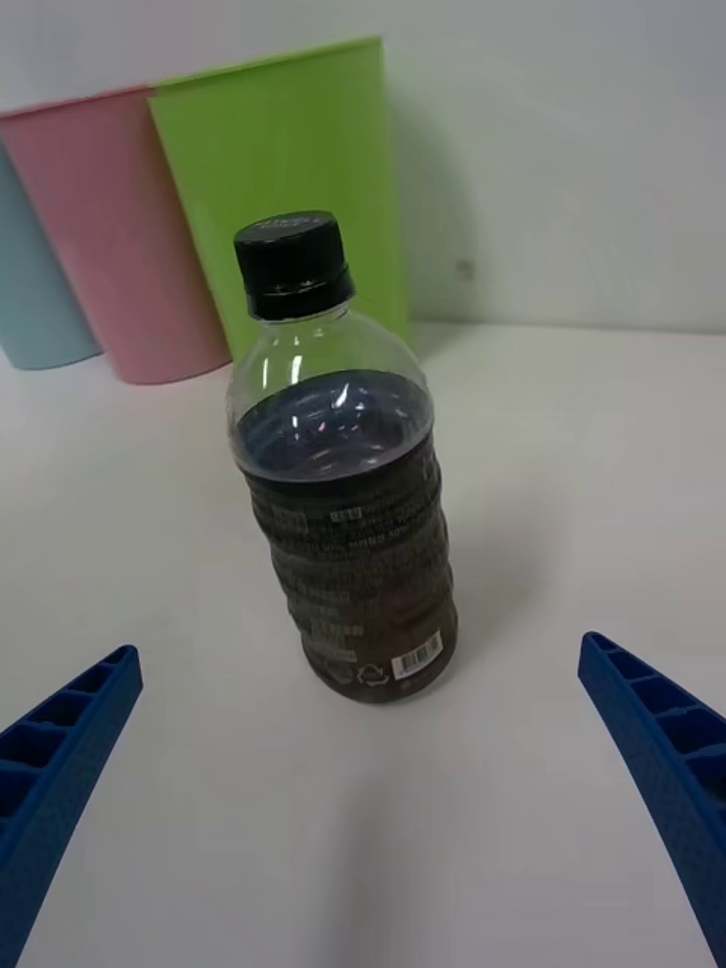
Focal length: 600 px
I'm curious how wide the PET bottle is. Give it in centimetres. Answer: 6.3 cm.
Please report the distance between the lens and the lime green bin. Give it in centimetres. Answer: 36.8 cm.
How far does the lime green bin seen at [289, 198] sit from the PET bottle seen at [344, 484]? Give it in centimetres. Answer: 26.4 cm.
